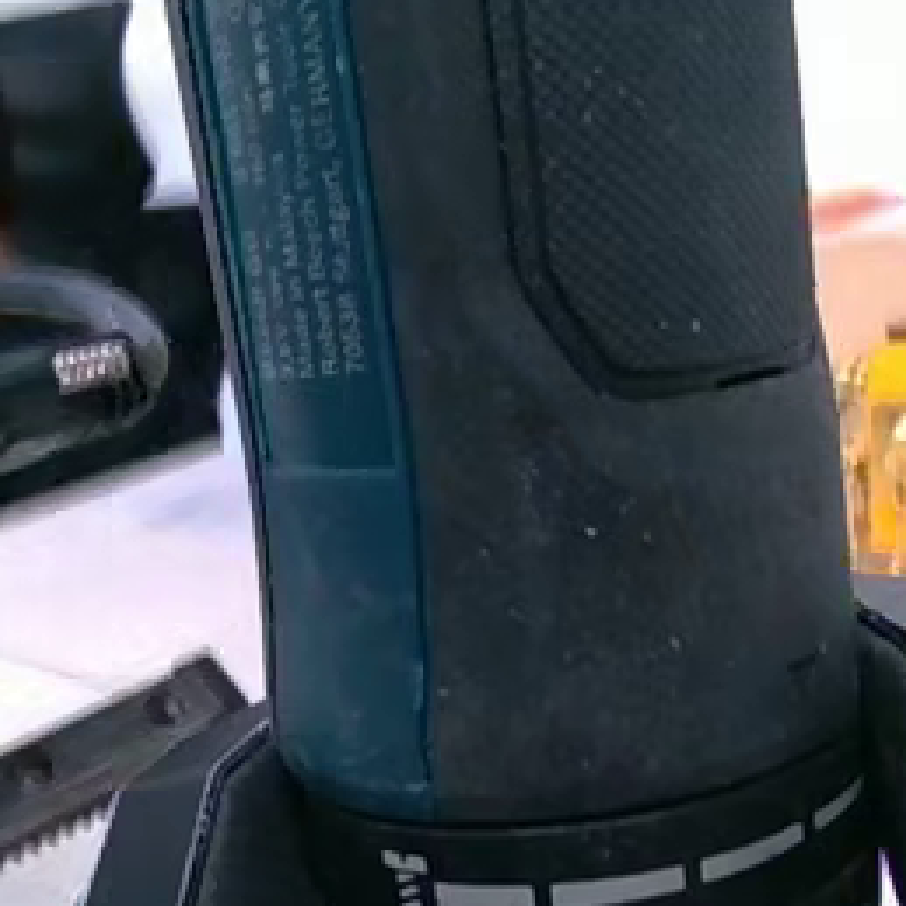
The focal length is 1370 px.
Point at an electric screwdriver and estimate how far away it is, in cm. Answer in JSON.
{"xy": [491, 47], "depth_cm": 6.7}
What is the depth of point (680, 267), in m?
0.072
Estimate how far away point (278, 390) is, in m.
0.076
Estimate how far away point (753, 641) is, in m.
0.077
